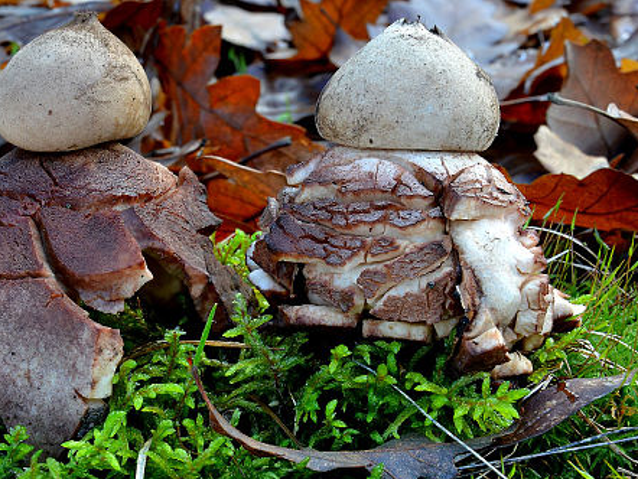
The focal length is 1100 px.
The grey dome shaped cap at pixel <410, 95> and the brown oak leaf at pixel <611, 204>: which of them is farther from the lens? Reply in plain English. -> Depth comparison of the grey dome shaped cap at pixel <410, 95> and the brown oak leaf at pixel <611, 204>: the farther is the brown oak leaf.
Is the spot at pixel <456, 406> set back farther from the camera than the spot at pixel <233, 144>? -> no
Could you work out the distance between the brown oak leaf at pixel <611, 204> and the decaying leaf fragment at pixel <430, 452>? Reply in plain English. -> The estimated distance from the decaying leaf fragment at pixel <430, 452> to the brown oak leaf at pixel <611, 204> is 0.114 metres.
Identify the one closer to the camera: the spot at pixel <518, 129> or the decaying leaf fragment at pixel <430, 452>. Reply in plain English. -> Of the spot at pixel <518, 129> and the decaying leaf fragment at pixel <430, 452>, the shallower in depth is the decaying leaf fragment at pixel <430, 452>.
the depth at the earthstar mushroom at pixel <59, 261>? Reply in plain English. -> The range from the camera to the earthstar mushroom at pixel <59, 261> is 0.230 metres.
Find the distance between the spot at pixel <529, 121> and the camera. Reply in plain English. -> The spot at pixel <529, 121> sits 0.372 metres from the camera.
